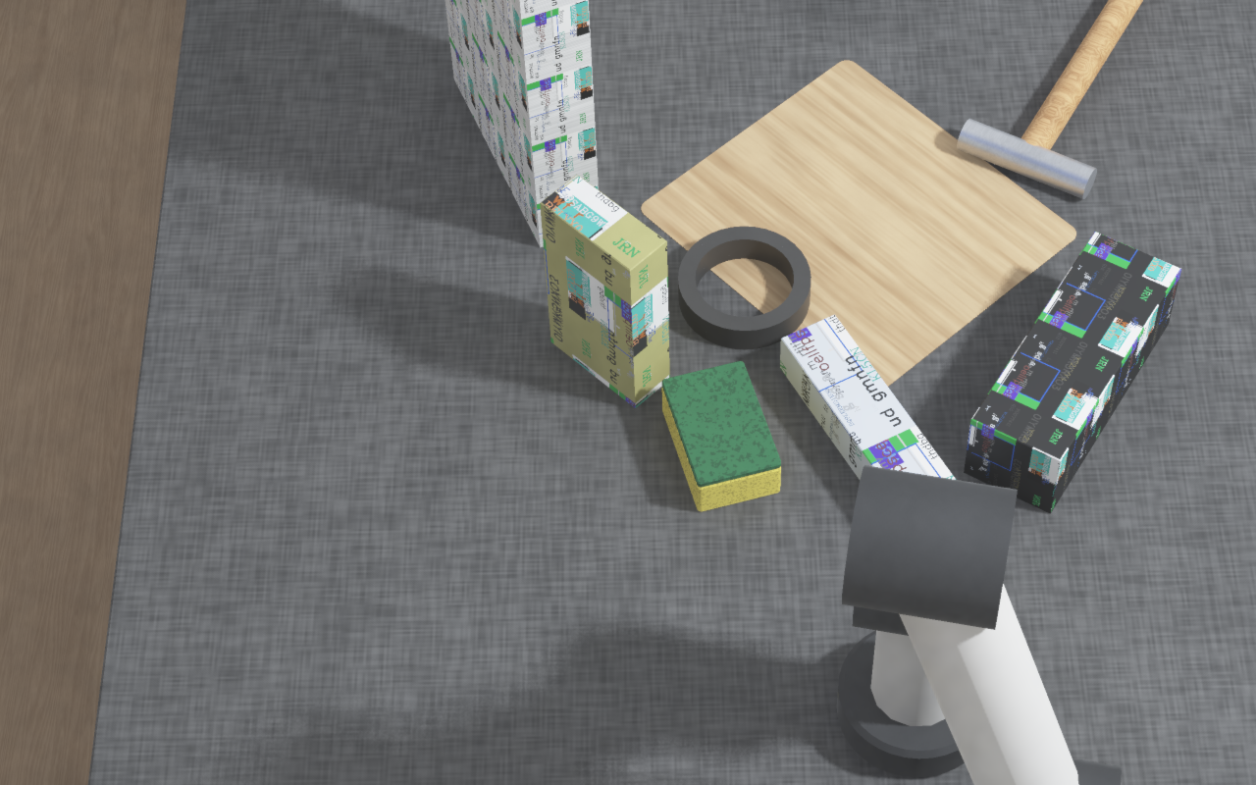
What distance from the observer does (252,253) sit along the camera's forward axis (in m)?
2.090

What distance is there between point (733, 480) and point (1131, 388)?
12.63 inches

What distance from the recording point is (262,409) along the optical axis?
6.566 feet

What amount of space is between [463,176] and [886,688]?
1.979ft

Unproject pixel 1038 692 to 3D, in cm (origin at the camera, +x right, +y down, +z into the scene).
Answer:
(24.8, 18.1, 159.4)

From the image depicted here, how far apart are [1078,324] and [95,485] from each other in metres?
1.339

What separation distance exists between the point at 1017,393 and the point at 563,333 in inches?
13.66

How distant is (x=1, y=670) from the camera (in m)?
2.771

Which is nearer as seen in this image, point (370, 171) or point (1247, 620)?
point (1247, 620)

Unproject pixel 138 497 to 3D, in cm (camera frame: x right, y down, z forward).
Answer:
(-36.3, 7.7, 195.8)

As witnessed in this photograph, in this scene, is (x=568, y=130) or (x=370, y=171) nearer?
(x=568, y=130)

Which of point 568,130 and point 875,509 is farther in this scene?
point 568,130

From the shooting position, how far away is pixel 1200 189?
2104 millimetres

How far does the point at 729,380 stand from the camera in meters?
1.958

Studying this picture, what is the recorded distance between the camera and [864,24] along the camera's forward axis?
2219 mm

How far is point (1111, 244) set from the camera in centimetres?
198.5

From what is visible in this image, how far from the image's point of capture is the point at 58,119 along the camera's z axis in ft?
10.571
